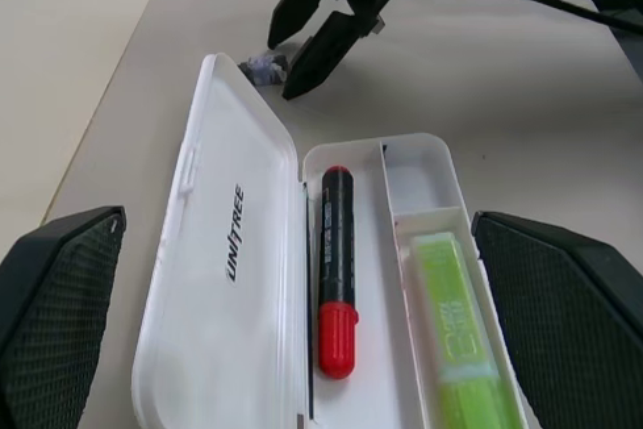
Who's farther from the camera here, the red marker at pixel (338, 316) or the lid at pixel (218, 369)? The red marker
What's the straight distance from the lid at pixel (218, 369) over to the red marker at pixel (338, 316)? Approximately 7 centimeters
